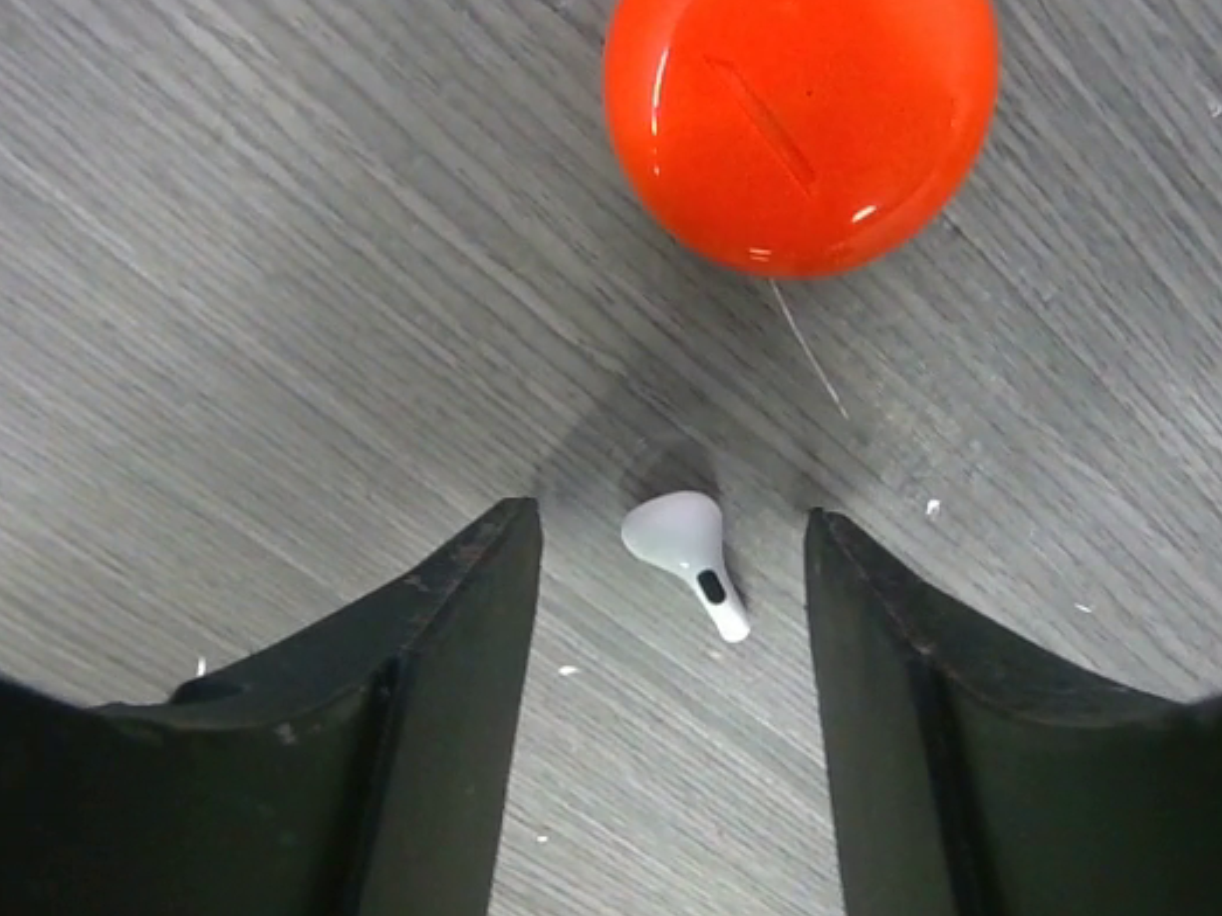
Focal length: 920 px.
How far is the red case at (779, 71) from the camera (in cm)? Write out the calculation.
True span ≈ 4.7 cm
Edge pixels: (603, 71), (996, 71)
Apparent span = 996 - 603 = 393 px
Distance = focal length × true span / apparent span = 920 × 4.7 / 393 = 11.0 cm
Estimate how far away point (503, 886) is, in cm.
19.5
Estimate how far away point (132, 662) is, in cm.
17.0
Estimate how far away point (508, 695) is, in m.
0.124
